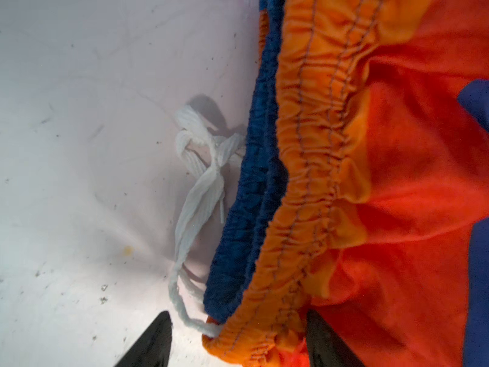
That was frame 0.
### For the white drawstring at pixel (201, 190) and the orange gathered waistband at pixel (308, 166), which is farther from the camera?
The white drawstring, by depth.

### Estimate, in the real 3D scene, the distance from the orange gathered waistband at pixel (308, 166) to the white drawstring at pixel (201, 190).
5.8 cm

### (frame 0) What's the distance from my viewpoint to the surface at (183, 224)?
The surface at (183, 224) sits about 11.0 cm away.

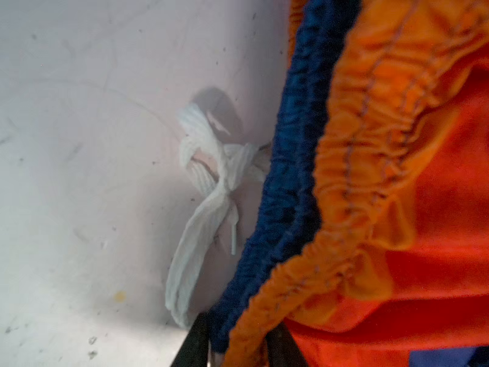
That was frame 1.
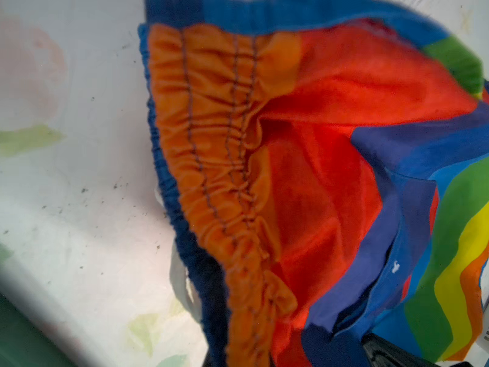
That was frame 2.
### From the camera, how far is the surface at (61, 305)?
Somewhere near 10.5 cm.

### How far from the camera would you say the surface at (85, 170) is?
I'd estimate 10.1 cm.

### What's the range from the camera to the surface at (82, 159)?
I'd estimate 10.0 cm.

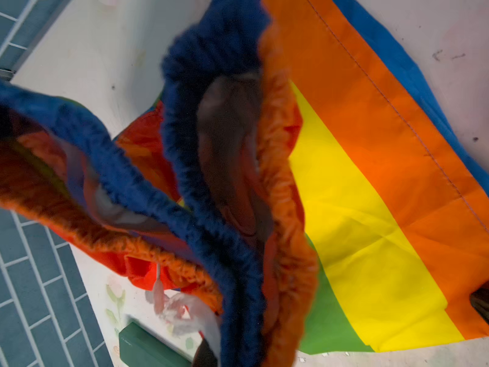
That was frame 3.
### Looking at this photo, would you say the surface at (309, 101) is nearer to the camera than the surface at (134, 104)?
Yep.

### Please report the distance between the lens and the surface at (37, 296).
41.1 cm.

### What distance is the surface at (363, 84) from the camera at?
17.0 cm, roughly.

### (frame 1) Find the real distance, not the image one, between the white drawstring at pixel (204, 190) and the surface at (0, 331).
Looks like 8.8 cm.

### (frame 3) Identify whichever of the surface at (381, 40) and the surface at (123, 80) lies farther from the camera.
That's the surface at (123, 80).

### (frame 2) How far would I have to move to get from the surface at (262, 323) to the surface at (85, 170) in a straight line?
Just about 11.0 cm.

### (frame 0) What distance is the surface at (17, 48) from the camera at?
I'd estimate 8.1 cm.

